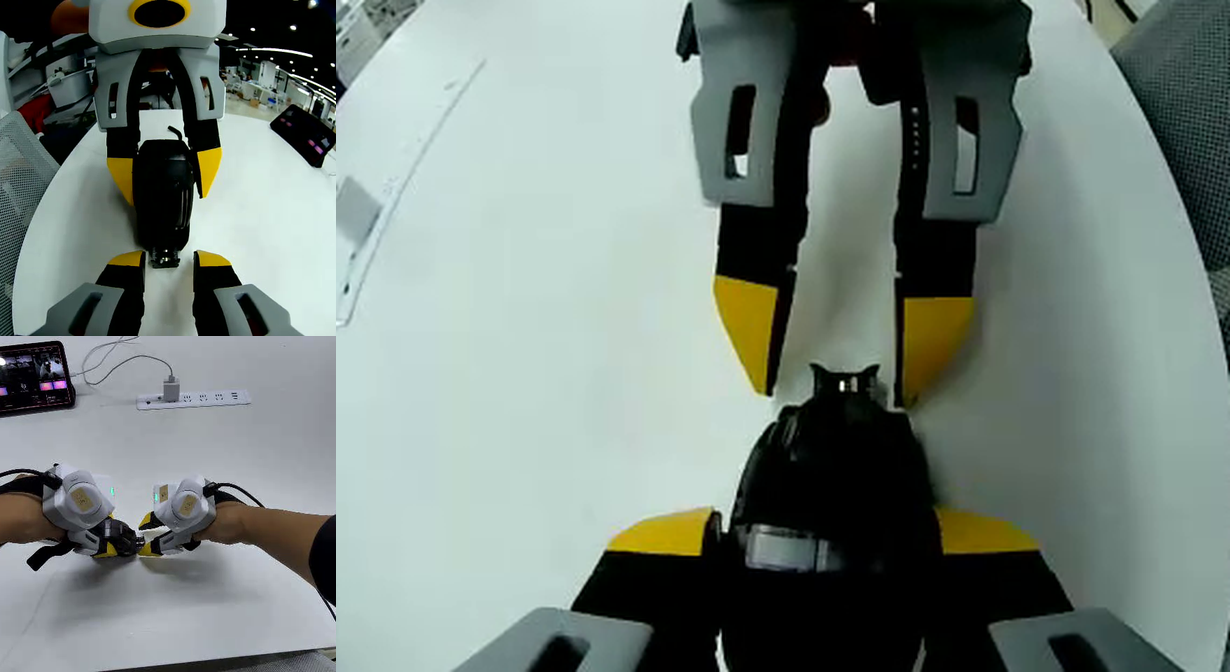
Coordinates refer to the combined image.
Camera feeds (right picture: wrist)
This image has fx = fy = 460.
[request] Give the depth of the spot at column 634, row 393 relative to the camera. Use m. No need to be exact. Use a full sentence.
[reply] Along the camera's viewing axis, the spot at column 634, row 393 is 0.19m out.
[request] Find the distance between the spot at column 647, row 528 and the camera. Use m. No need to be exact. Use a full sentence.
[reply] Looking through the camera, the spot at column 647, row 528 is about 0.10m away.
[request] How big is the depth gap between the spot at column 748, row 406 and the spot at column 730, row 296? Use m. No need to be exact. Use a full sentence.
[reply] Relative to the spot at column 730, row 296, the spot at column 748, row 406 is further back by 0.04m.
